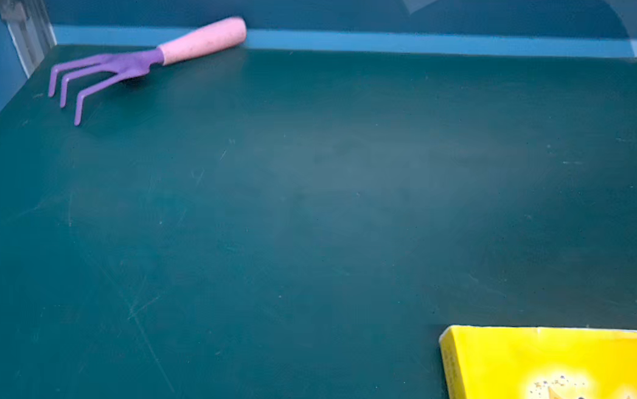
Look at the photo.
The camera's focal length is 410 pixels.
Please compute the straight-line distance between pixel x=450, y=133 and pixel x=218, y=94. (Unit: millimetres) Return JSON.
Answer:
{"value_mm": 193}
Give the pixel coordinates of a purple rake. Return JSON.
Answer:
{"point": [137, 62]}
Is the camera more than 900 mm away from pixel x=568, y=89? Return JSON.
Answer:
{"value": false}
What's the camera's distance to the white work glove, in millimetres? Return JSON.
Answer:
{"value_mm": null}
